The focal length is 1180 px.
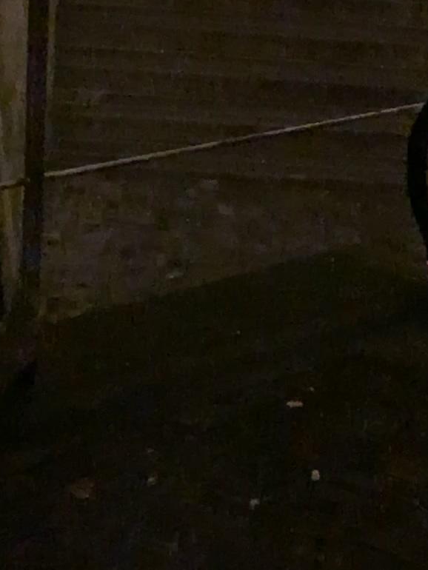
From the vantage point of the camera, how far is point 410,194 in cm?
269

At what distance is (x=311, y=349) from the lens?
2.63 meters

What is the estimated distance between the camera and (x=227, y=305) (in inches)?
109

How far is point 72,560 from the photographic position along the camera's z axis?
203 cm

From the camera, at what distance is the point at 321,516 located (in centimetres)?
218

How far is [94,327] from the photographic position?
2.63m
